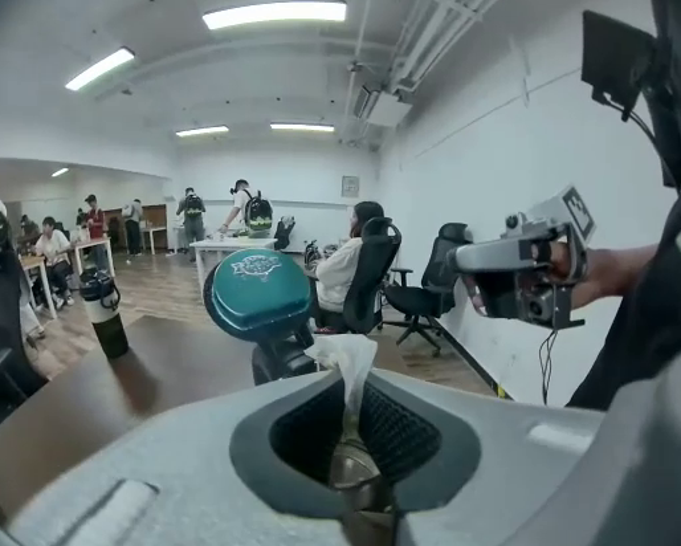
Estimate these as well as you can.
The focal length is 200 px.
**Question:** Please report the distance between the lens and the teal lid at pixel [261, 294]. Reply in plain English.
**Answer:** As far as I can tell, the teal lid at pixel [261, 294] is 0.16 metres from the camera.

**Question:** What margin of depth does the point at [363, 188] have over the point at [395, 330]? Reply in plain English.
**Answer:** The front-to-back separation from the point at [395, 330] back to the point at [363, 188] is 2.78 metres.

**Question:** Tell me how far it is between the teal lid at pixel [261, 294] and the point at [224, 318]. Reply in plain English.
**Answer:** From the teal lid at pixel [261, 294] to the point at [224, 318] it is 0.03 metres.

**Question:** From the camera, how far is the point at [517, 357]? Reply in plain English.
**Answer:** In this image, the depth of the point at [517, 357] is roughly 1.02 metres.

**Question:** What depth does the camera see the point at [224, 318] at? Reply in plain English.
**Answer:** The depth of the point at [224, 318] is 0.14 metres.

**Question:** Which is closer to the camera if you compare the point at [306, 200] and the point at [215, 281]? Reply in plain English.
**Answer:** Of the point at [306, 200] and the point at [215, 281], nearest the camera position is the point at [215, 281].

